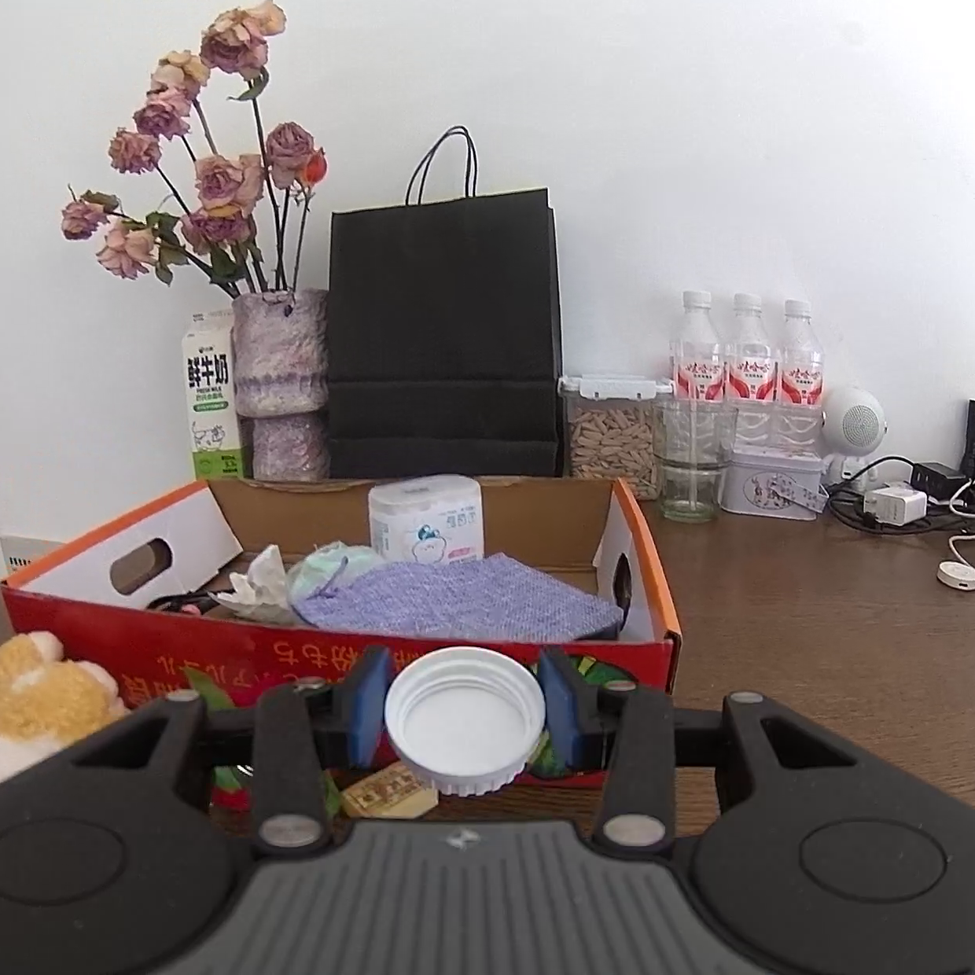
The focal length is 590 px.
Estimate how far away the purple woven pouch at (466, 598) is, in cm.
29.8
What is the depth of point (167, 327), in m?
0.782
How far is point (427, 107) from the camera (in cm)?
60.5
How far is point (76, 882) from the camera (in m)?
0.040
